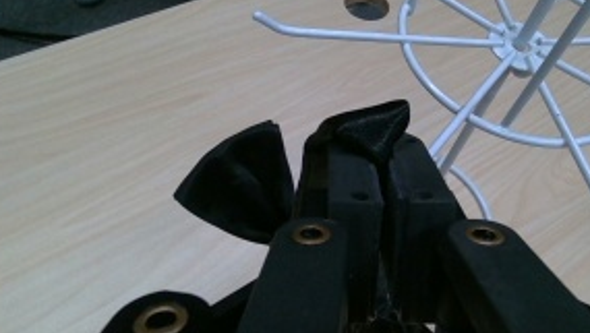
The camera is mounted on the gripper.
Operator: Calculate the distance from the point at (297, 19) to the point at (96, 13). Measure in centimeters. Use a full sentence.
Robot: The point at (96, 13) lies at a distance from the point at (297, 19) of about 103.5cm.
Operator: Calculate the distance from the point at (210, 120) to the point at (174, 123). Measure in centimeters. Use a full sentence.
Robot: The point at (174, 123) lies at a distance from the point at (210, 120) of about 2.9cm.
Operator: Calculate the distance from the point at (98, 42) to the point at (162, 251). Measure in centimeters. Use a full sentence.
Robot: The point at (162, 251) lies at a distance from the point at (98, 42) of about 22.1cm.
